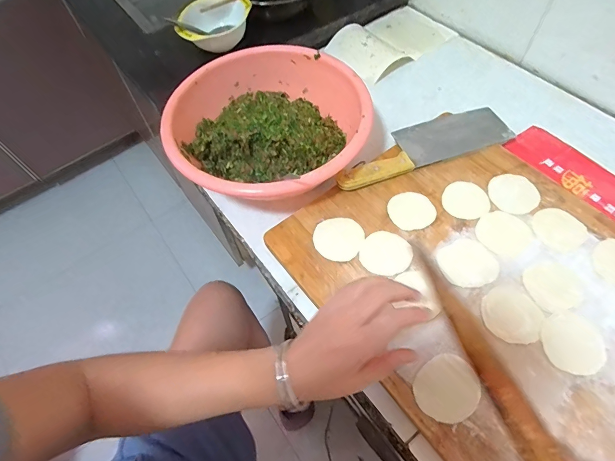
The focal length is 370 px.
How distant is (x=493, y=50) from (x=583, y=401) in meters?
0.625

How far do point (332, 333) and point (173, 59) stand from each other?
2.059 feet

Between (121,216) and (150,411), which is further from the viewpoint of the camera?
(121,216)

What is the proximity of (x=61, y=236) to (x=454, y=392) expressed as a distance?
5.201 ft

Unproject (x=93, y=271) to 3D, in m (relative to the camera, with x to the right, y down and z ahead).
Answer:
(-0.836, 0.158, 1.432)

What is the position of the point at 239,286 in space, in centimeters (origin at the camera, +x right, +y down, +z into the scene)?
(-26.1, 21.5, 141.0)

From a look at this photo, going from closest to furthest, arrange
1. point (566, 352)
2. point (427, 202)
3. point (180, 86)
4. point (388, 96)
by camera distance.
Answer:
point (566, 352) → point (427, 202) → point (180, 86) → point (388, 96)

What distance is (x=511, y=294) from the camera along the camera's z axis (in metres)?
0.432

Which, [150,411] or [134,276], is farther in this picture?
[134,276]

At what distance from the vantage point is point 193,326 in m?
0.688

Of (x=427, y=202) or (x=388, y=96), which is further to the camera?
(x=388, y=96)

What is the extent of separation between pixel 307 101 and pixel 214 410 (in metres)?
0.480

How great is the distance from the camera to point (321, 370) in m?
0.315

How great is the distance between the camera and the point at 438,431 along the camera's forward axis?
367 millimetres

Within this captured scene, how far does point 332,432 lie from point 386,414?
2.277ft

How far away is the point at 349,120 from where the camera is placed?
22.87 inches

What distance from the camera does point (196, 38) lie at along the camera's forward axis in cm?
61.0

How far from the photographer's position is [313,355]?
31.6cm

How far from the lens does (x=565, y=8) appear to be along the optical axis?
23.00 inches

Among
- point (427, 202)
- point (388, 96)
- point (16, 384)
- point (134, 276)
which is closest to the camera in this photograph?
point (16, 384)

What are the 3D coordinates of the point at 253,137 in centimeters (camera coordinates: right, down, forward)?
(-8.1, -13.9, 55.2)

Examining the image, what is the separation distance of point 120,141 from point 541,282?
1.530 meters

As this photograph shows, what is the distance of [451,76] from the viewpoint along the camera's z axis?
668mm
